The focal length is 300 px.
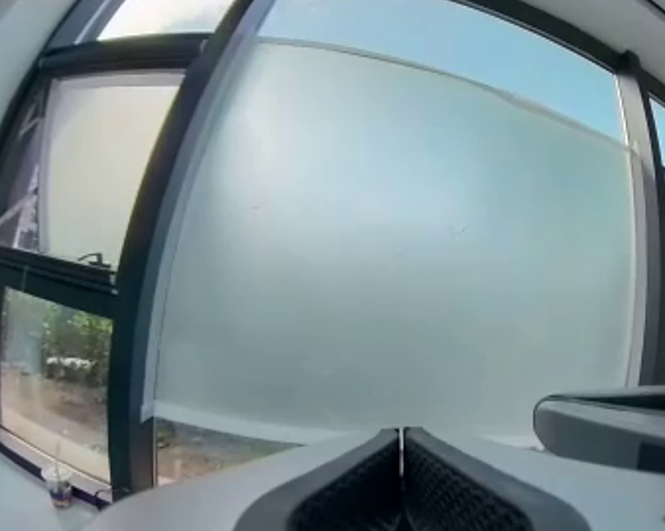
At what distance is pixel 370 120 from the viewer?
34.06 inches

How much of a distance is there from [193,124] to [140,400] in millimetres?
752

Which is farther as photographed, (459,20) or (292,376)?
(459,20)

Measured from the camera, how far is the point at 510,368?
750 mm

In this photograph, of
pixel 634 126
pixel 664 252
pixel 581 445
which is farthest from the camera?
pixel 634 126

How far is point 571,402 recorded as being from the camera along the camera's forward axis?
106 millimetres

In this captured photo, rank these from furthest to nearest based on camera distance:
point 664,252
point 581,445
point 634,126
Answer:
1. point 634,126
2. point 664,252
3. point 581,445

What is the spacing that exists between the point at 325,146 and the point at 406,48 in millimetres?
503

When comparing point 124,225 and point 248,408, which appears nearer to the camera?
point 248,408

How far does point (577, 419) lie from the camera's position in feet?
0.311

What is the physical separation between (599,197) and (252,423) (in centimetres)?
138.0

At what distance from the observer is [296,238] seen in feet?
2.697

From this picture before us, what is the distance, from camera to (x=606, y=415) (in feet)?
0.277

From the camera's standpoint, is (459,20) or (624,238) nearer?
(624,238)

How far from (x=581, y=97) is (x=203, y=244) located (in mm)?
1513

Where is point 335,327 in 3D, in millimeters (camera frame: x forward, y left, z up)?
(785, -5, -165)

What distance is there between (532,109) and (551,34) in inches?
20.05

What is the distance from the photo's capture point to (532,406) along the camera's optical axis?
0.731 meters

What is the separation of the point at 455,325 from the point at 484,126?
2.176 ft

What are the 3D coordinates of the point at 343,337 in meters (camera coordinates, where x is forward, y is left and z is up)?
(0.781, -0.026, -0.191)

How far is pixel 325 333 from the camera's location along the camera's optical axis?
784 millimetres

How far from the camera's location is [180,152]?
767 mm

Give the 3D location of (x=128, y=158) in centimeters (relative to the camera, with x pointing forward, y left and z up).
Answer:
(90.6, 68.0, 35.3)
